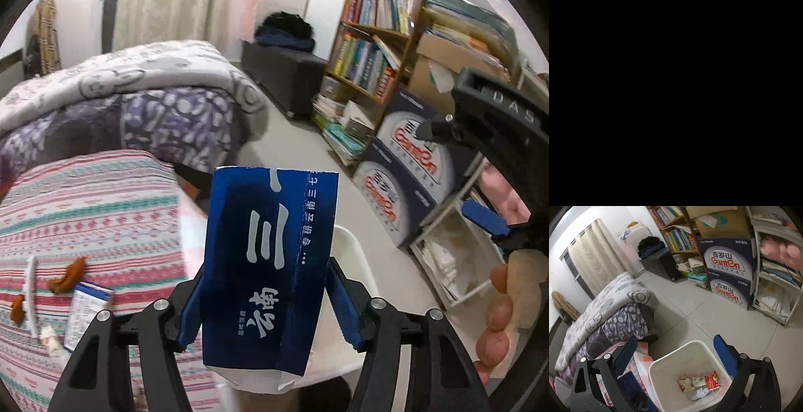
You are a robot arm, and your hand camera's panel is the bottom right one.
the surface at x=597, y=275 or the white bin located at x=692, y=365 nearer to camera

Closer: the white bin located at x=692, y=365

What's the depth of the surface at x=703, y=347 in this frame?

I'd say 29.4 centimetres.

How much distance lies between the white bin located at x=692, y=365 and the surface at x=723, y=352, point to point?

38.1 centimetres

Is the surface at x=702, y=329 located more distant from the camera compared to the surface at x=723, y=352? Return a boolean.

true

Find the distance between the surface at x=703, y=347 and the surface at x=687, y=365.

Roughly 17.0 centimetres.

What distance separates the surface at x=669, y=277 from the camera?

The camera is 119.3 centimetres from the surface at x=669, y=277.

